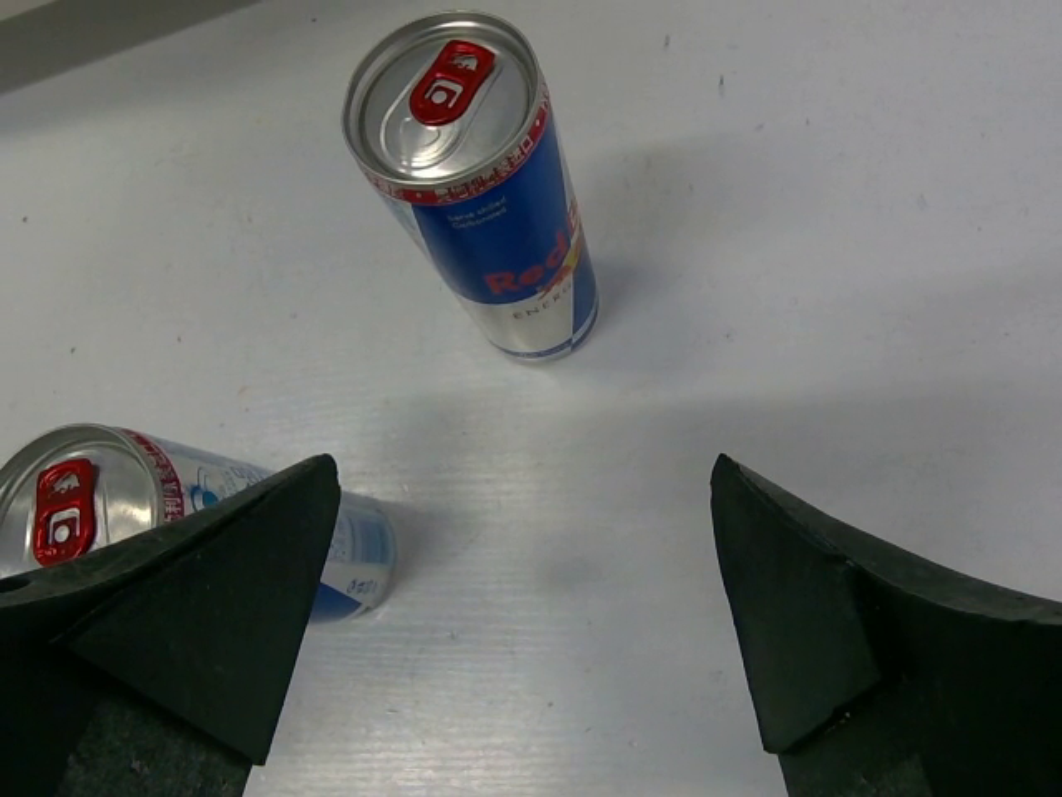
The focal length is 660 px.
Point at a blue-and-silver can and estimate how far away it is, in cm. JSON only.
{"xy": [482, 183], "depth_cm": 15.8}
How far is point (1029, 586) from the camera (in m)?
0.224
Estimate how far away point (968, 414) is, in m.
0.243
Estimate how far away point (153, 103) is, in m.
0.366
